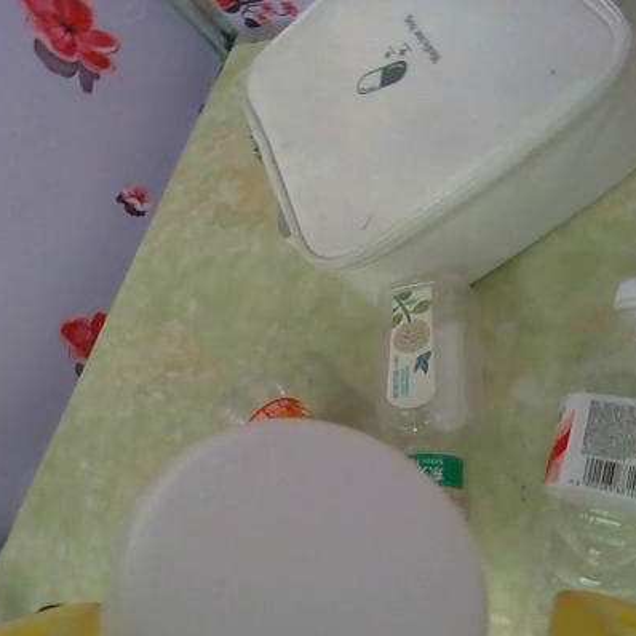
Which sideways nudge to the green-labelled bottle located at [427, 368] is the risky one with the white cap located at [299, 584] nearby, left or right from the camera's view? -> left
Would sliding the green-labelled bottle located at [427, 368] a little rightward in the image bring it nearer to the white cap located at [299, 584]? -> no
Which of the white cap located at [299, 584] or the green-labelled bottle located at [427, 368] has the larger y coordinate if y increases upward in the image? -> the green-labelled bottle
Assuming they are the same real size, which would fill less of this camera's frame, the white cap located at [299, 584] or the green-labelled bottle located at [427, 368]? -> the green-labelled bottle
